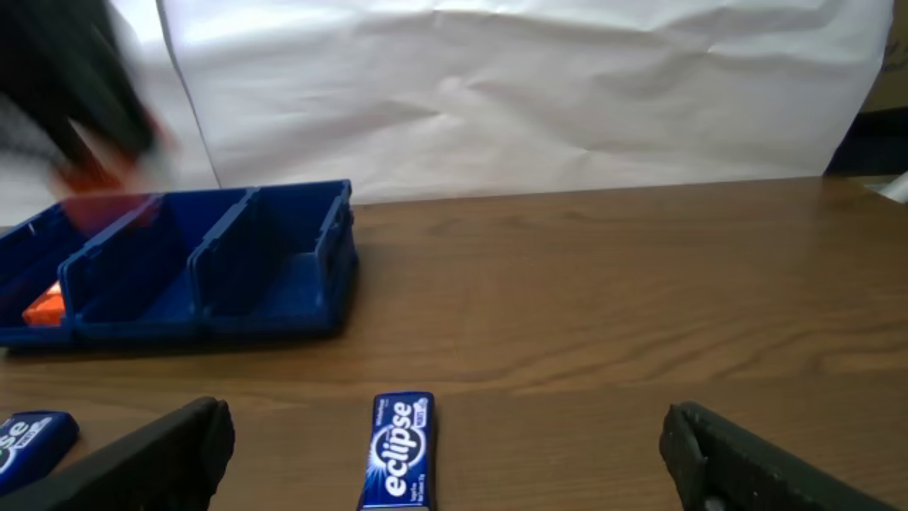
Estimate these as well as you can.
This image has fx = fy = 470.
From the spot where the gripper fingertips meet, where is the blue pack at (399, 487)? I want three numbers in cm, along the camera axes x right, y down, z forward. (-2.7, 8.8, 14.1)
